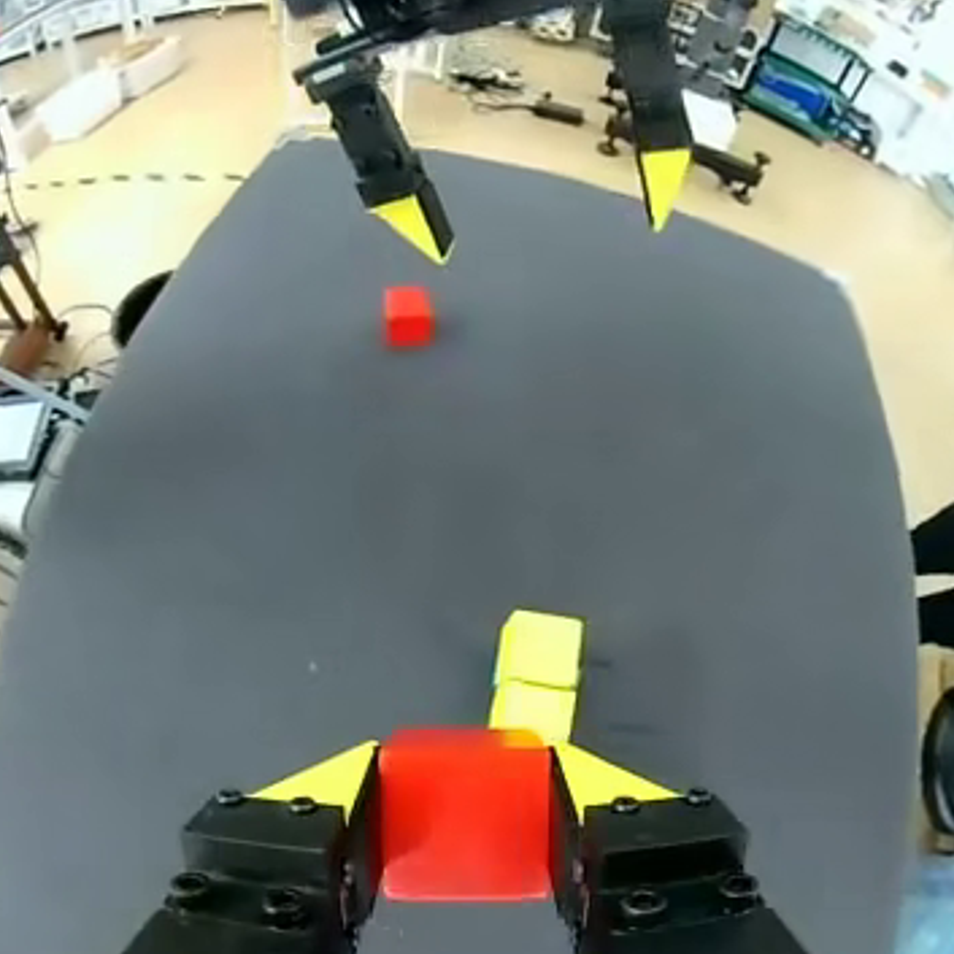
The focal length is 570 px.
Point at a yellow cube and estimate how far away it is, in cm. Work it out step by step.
Position in the image: (536, 644)
Edges: (498, 646), (578, 655)
Apparent span = √((578 − 498)² + (655 − 646)²) = 81 px
Real span ≈ 3.5 cm
Distance = focal length × real span ÷ apparent span = 570 × 3.5 ÷ 81 = 24.6 cm
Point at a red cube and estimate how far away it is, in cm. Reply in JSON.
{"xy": [409, 320], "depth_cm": 38.0}
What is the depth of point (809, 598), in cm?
37.1
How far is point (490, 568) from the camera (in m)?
0.346
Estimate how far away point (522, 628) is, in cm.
24.4
